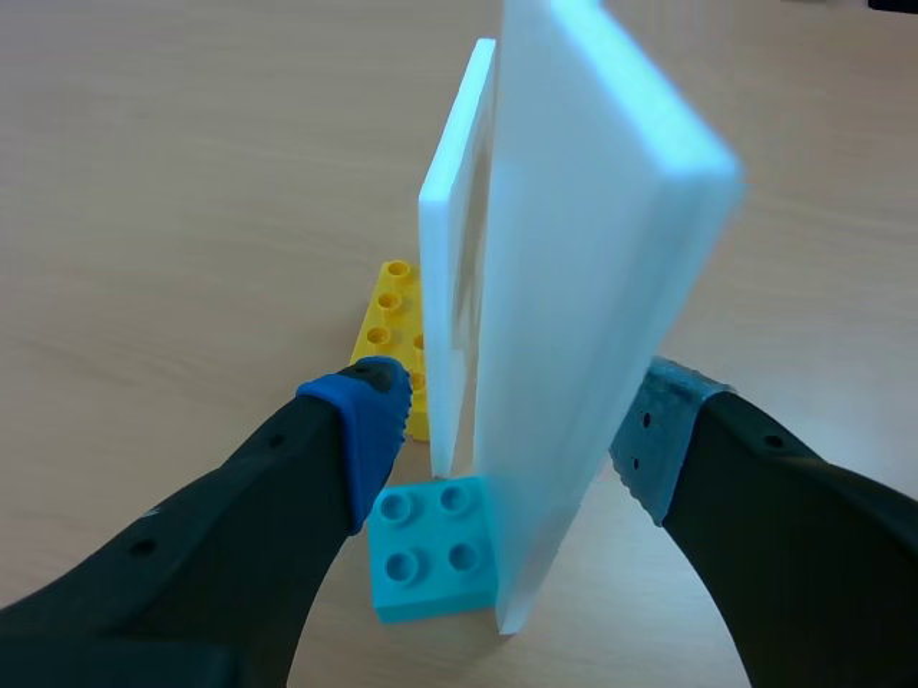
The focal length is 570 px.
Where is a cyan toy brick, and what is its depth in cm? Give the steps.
Position in the image: (432, 551)
Edge pixels: (422, 483), (438, 616)
Size in the image = √((438 - 422)² + (616 - 483)²) = 134 px
Real size ≈ 3.5 cm
Depth = focal length · real size / size in the image = 570 · 3.5 / 134 = 14.9 cm
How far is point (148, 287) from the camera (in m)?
0.228
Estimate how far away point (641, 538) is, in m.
0.173
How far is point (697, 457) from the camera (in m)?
0.104
